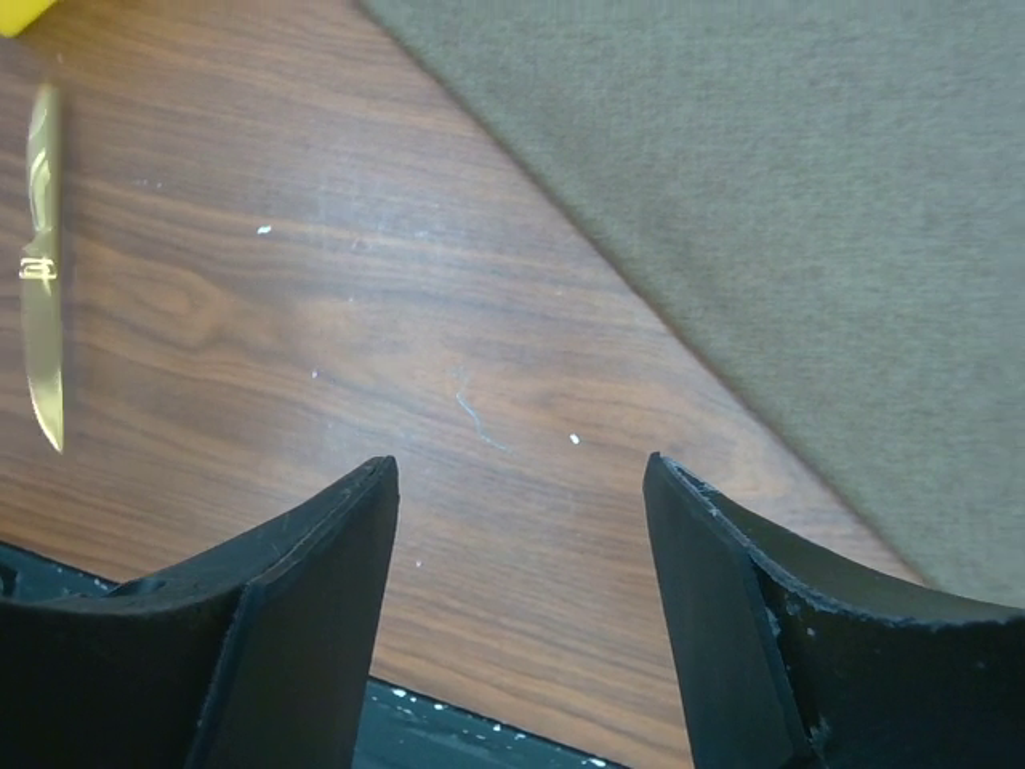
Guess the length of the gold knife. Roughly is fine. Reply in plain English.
Looks like 206 mm.
